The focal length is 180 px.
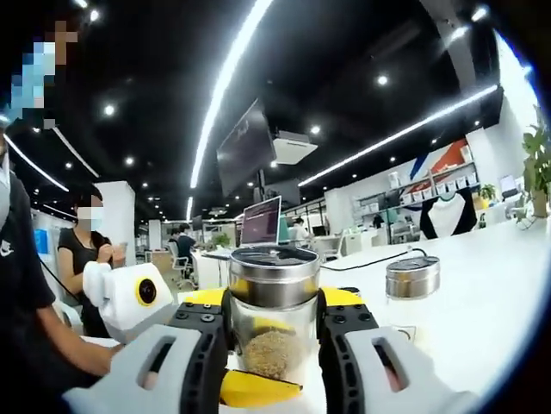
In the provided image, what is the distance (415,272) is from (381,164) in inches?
228.51

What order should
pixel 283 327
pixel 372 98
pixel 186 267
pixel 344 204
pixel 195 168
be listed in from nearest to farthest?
1. pixel 283 327
2. pixel 372 98
3. pixel 186 267
4. pixel 195 168
5. pixel 344 204

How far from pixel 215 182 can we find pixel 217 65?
375.5 centimetres

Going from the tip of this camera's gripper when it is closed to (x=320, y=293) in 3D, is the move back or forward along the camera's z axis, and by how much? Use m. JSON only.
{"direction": "back", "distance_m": 0.031}

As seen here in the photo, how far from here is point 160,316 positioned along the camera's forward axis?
11.6 cm

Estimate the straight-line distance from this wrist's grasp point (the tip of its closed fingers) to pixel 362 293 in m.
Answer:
0.345

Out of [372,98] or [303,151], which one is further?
[303,151]

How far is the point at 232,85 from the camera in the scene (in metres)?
2.172

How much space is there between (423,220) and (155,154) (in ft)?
14.895

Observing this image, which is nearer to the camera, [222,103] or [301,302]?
[301,302]

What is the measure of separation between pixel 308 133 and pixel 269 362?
3884mm

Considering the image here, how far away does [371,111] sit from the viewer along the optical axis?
109.52 inches

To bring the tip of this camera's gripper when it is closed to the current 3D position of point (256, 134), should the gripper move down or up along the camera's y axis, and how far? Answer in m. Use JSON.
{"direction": "up", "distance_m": 0.403}

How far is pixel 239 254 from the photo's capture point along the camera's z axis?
0.100 m

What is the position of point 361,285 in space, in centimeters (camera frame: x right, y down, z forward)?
(23.7, 21.5, 41.8)

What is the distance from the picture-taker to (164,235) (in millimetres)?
5811

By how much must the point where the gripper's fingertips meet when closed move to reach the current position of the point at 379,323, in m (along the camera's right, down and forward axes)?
(0.157, 0.130, 0.082)

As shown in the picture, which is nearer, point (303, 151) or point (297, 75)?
point (297, 75)

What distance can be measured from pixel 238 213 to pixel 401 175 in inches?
209.47

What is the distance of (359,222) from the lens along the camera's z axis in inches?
206.50

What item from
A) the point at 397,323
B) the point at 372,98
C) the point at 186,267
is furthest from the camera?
the point at 186,267

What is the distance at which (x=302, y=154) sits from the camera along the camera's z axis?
3.599 meters

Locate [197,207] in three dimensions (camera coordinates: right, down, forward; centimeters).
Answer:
(-264.9, 2.7, 595.5)

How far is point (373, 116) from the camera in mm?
2900

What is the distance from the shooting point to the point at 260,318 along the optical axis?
0.264ft

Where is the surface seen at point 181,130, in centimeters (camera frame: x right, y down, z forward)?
(-169.6, -139.3, 282.1)

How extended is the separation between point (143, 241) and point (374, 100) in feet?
25.736
